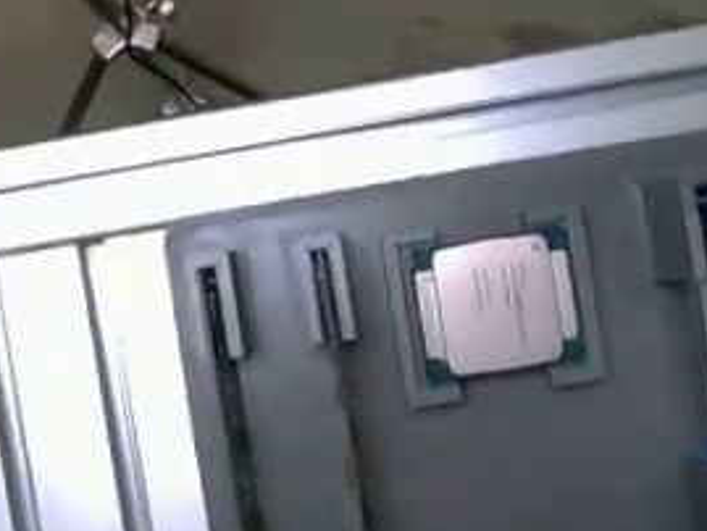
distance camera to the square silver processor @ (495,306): 34 centimeters
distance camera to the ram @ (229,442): 34 centimeters
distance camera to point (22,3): 121 centimeters
